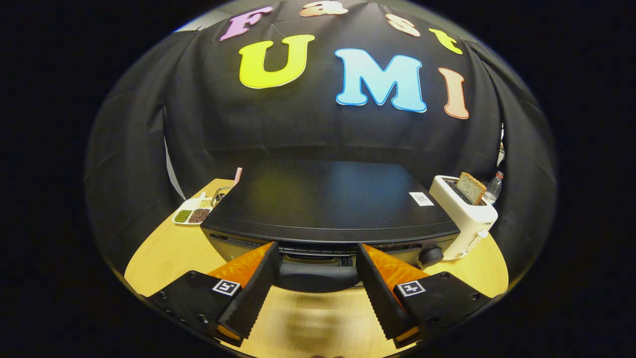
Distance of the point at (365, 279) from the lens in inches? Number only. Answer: 3.9
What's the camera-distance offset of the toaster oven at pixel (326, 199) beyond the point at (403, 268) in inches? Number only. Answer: 4.6
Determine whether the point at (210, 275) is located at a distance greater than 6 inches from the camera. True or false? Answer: false
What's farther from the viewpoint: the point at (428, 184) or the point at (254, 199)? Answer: point at (428, 184)
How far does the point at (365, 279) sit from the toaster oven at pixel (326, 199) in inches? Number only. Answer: 4.9
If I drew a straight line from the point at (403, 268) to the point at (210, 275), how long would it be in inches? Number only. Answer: 5.3
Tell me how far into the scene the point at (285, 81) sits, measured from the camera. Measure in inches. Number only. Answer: 18.0
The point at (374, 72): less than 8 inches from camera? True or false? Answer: false
